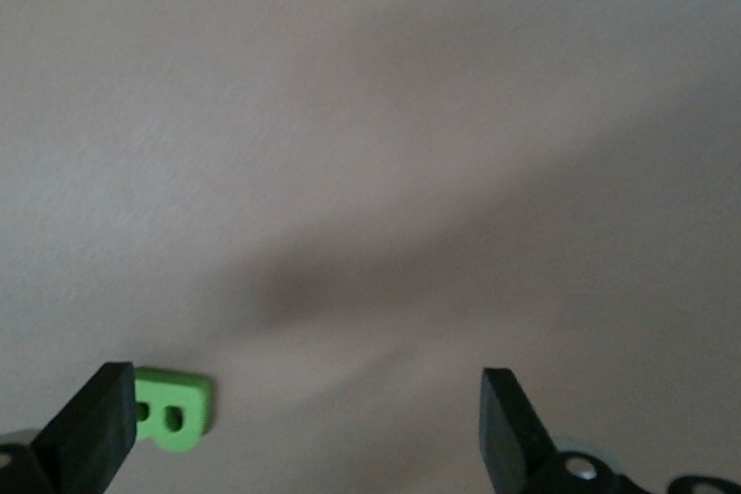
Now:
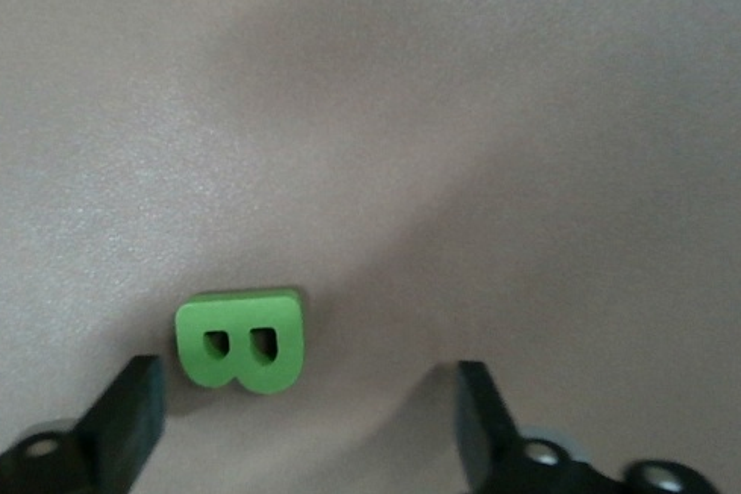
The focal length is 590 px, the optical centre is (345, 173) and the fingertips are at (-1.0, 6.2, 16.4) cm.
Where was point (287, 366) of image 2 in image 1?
[189, 436]
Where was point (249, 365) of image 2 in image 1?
[161, 430]
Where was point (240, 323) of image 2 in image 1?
[159, 399]
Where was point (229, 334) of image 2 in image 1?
[150, 405]
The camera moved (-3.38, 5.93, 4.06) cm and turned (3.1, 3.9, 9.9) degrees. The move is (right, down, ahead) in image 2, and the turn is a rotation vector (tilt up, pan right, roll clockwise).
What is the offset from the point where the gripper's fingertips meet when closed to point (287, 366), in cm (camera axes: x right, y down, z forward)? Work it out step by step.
Same point in image 1: (189, 436)
Lens distortion: small
Without the rotation = (189, 436) rotated by (-3.1, -3.9, -9.9) degrees = (193, 508)
Parallax in y = 508 - 366 = 142 px
Pixels from centre = 508 - 173 = 335 px
Depth = (focal length * move down - pixels from centre * move ahead) / parallax = (590 * 5.93 - 335 * 4.06) / 142 = (3498.7 - 1360.1) / 142 = 2138.6 / 142 = 15.1 cm
Right of the camera = (x - centre x) * depth / focal length = (287 - 345) * 15.1 / 590 = -1.5 cm
Down from the camera = (y - centre y) * depth / focal length = (366 - 173) * 15.1 / 590 = 4.9 cm
From the fingertips = (right, down, depth) - fingertips = (-1.5, 4.9, 15.1) - (-1.0, 6.2, 16.4) = (-0.5, -1.3, -1.3) cm
If I closed now, would that point be between the fingertips? maybe
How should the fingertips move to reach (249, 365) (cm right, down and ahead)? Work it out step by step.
Same point in image 1: (161, 430)
Lens distortion: small
Without the rotation = (161, 430) rotated by (-3.1, -3.9, -9.9) degrees = (163, 508)
Parallax in y = 508 - 365 = 143 px
Pixels from centre = 508 - 173 = 335 px
Depth = (focal length * move down - pixels from centre * move ahead) / parallax = (590 * 5.93 - 335 * 4.06) / 143 = (3498.7 - 1360.1) / 143 = 2138.6 / 143 = 15.0 cm
Right of the camera = (x - centre x) * depth / focal length = (249 - 345) * 15.0 / 590 = -2.4 cm
Down from the camera = (y - centre y) * depth / focal length = (365 - 173) * 15.0 / 590 = 4.9 cm
From the fingertips = (right, down, depth) - fingertips = (-2.4, 4.9, 15.0) - (-1.0, 6.2, 16.4) = (-1.4, -1.3, -1.4) cm
If I closed now, would that point be between the fingertips? maybe
